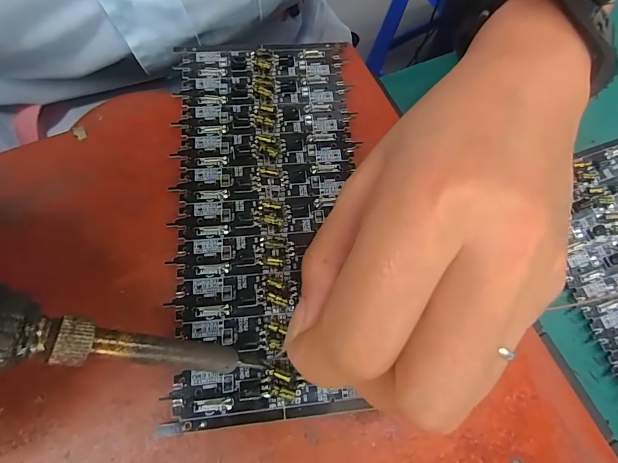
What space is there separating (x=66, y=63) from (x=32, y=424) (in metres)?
0.16

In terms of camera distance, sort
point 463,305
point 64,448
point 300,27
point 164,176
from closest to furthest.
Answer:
1. point 463,305
2. point 64,448
3. point 164,176
4. point 300,27

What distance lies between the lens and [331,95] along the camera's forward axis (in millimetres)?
177

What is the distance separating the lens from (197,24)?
192 mm

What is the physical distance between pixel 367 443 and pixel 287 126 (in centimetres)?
13.1

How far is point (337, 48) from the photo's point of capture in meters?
0.19

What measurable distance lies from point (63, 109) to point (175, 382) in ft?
0.71

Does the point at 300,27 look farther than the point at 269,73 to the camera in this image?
Yes

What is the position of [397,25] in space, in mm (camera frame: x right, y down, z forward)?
(189, -438, 787)

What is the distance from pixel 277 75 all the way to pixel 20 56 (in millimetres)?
119

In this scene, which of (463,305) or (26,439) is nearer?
(463,305)

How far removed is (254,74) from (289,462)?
0.16 meters

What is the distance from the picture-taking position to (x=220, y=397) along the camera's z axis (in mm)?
132

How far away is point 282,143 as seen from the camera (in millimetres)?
168

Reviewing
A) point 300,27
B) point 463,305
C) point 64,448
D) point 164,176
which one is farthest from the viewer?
point 300,27

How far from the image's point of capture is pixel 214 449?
12.9cm

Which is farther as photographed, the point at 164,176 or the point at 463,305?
the point at 164,176

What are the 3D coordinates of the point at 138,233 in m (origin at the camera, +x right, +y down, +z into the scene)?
(-0.068, 0.001, 0.156)

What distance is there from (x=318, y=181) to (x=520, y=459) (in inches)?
5.02

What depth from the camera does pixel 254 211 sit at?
0.16 metres

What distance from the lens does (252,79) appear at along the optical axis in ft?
0.59

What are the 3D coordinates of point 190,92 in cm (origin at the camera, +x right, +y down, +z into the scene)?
(-5.4, -6.4, 17.5)

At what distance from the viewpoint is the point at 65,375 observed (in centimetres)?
13.7
